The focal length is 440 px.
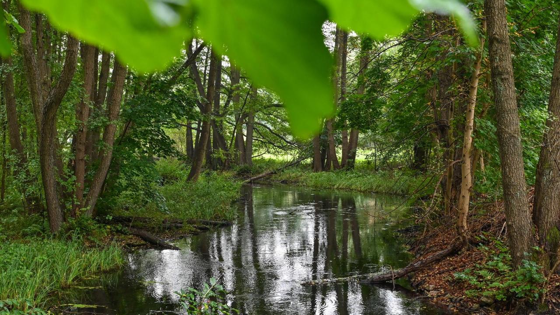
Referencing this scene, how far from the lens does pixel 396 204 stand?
16703 millimetres

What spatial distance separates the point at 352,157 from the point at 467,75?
19.9 m

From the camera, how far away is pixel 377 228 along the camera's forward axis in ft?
42.5

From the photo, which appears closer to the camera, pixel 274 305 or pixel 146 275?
pixel 274 305

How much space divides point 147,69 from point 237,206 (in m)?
17.6

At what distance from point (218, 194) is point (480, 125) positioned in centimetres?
998

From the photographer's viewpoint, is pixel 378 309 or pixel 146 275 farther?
pixel 146 275

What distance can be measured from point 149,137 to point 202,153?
234 inches

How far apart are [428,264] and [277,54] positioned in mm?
8675

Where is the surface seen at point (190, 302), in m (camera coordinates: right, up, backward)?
(-1.44, -2.32, -7.09)

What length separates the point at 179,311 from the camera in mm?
6781

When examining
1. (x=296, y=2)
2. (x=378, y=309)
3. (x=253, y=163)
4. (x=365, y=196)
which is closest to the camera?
(x=296, y=2)

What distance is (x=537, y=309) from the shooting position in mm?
5676

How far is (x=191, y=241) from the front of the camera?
11.6 m

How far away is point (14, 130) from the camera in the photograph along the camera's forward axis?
10367 mm

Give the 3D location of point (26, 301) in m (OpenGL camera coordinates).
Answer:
(-3.27, -1.85, -5.70)

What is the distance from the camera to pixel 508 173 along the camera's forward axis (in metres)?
5.94

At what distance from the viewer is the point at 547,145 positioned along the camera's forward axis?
6.05m

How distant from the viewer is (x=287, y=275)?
878 centimetres

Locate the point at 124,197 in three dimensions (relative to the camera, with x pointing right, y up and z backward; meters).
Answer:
(-4.17, -1.07, -11.85)

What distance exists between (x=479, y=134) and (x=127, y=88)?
309 inches

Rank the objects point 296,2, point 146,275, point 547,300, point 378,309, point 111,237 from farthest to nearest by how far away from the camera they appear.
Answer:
point 111,237 > point 146,275 > point 378,309 > point 547,300 > point 296,2

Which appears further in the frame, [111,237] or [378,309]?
[111,237]
